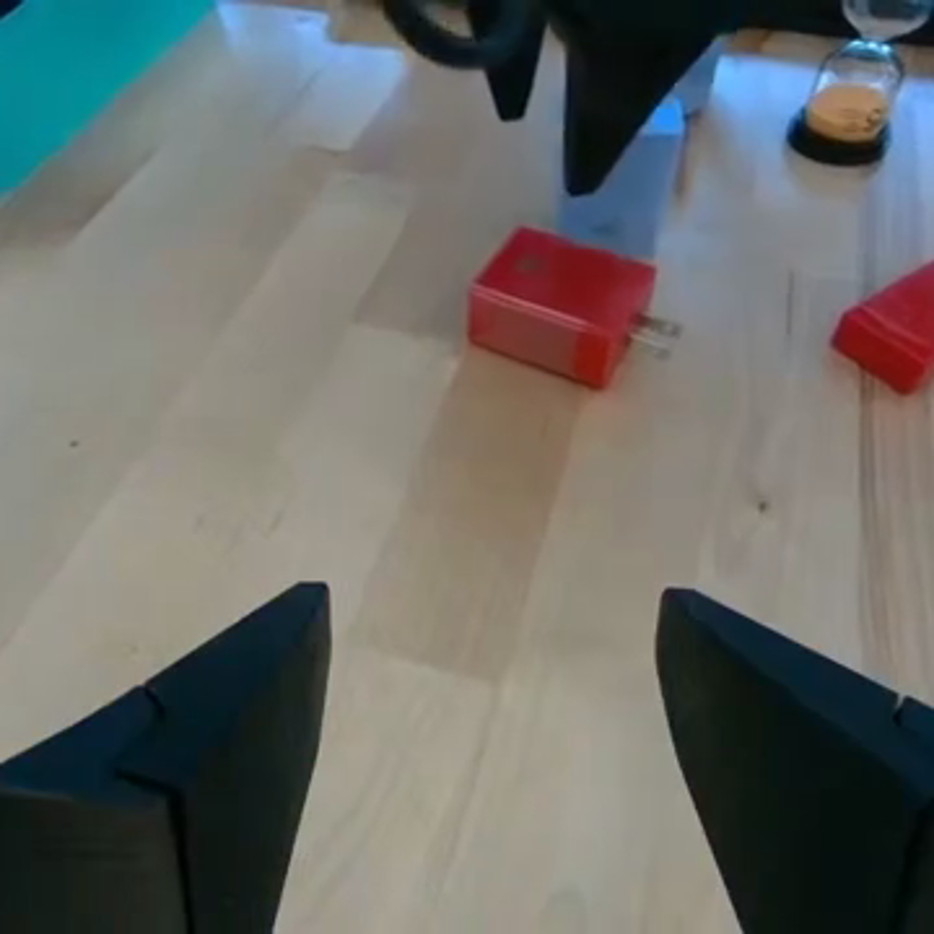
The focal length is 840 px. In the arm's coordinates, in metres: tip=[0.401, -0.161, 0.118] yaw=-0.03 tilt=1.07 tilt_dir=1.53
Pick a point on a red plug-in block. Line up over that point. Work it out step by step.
Red plug-in block: pixel (556, 297)
Spot straight below the gripper: (448, 891)
Offset right in the picture ≈ 0.041 m
Offset up in the picture ≈ 0.185 m
Picture right, in the arm's axes = (cos(yaw), sin(yaw)) = (cos(-0.03), sin(-0.03)) = (1.000, -0.030)
Picture up, in the arm's axes = (-sin(yaw), cos(yaw)) = (0.030, 1.000)
Move = offset right × picture right + offset up × picture up = 0.041 × (1.000, -0.030) + 0.185 × (0.030, 1.000) = (0.047, 0.184) m
Target = tip + move = (0.401, -0.161) + (0.047, 0.184) = (0.448, 0.023) m
Length of the move = √(0.047² + 0.184²) = 0.190 m
Lined up before moving (within 0.02 m)? 0.190 ≥ 0.02, so no
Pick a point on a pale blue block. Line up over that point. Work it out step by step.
Pale blue block: pixel (608, 219)
Spot straight below the gripper: (448, 891)
Offset right in the picture ≈ 0.073 m
Offset up in the picture ≈ 0.250 m
Picture right, in the arm's axes = (cos(yaw), sin(yaw)) = (cos(-0.03), sin(-0.03)) = (1.000, -0.030)
Picture up, in the arm's axes = (-sin(yaw), cos(yaw)) = (0.030, 1.000)
Move = offset right × picture right + offset up × picture up = 0.073 × (1.000, -0.030) + 0.250 × (0.030, 1.000) = (0.080, 0.248) m
Target = tip + move = (0.401, -0.161) + (0.080, 0.248) = (0.481, 0.087) m
Length of the move = √(0.080² + 0.248²) = 0.261 m
Lined up before moving (within 0.02 m)? 0.261 ≥ 0.02, so no
